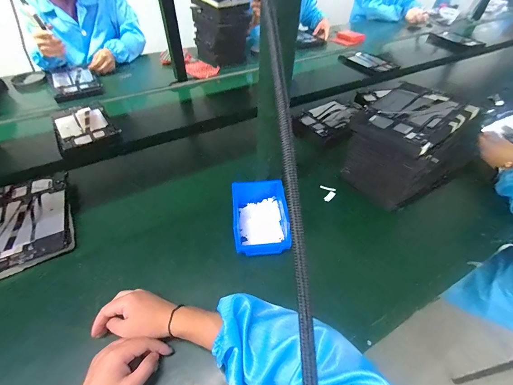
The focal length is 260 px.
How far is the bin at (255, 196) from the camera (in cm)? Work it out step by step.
Edge pixels: (262, 180), (262, 255)
Physical size ≈ 15.5 cm
Size in the image = 255 - 180 = 75 px
Depth = focal length · physical size / size in the image = 260 · 15.5 / 75 = 53.7 cm
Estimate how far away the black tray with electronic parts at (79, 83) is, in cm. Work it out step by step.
Edge pixels: (52, 88), (99, 78)
Physical size ≈ 18.2 cm
Size in the image = √((99 - 52)² + (88 - 78)²) = 48 px
Depth = focal length · physical size / size in the image = 260 · 18.2 / 48 = 98.6 cm
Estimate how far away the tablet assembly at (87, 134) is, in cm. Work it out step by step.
Edge pixels: (58, 149), (121, 129)
Physical size ≈ 20.8 cm
Size in the image = √((121 - 58)² + (149 - 129)²) = 66 px
Depth = focal length · physical size / size in the image = 260 · 20.8 / 66 = 81.9 cm
